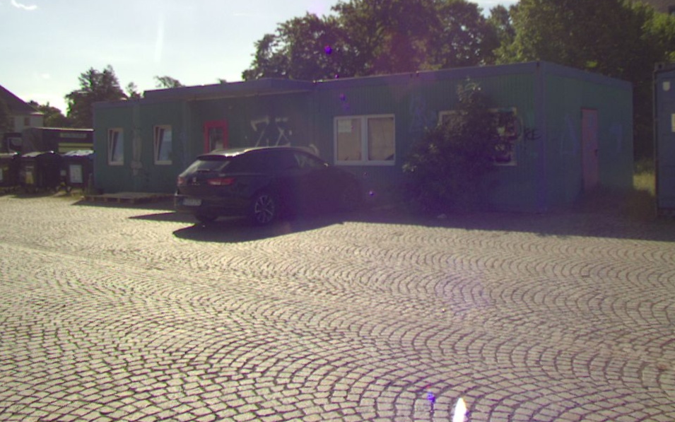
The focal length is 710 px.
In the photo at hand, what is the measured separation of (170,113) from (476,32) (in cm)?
5707

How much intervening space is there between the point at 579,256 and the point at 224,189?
6498mm

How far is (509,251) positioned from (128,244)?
5.92 metres

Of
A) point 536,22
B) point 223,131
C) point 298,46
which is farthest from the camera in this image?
point 298,46

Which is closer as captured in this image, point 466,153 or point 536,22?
point 466,153

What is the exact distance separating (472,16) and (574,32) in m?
36.2

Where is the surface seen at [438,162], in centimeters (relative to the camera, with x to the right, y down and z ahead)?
(197, -91, 1362)

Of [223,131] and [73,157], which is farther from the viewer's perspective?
[73,157]

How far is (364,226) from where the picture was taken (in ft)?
40.2

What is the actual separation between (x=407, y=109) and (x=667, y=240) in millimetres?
7354

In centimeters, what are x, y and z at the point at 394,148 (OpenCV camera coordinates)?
(139, -149, 1728)

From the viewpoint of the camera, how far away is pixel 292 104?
58.4 feet

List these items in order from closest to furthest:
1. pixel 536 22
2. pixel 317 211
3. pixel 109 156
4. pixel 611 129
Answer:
pixel 317 211 < pixel 611 129 < pixel 109 156 < pixel 536 22

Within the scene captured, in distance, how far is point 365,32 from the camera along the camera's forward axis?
44881 millimetres

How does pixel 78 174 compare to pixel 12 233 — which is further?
pixel 78 174

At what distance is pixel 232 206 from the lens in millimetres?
12644

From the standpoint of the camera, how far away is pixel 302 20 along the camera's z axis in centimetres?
4393

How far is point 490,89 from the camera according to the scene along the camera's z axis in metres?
14.3

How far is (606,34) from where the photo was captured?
3617cm

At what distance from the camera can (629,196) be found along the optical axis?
635 inches

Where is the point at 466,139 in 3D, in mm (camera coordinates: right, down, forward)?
(2566, -1382, 13920)

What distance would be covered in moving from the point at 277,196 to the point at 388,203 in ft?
9.23

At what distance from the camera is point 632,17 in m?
36.4
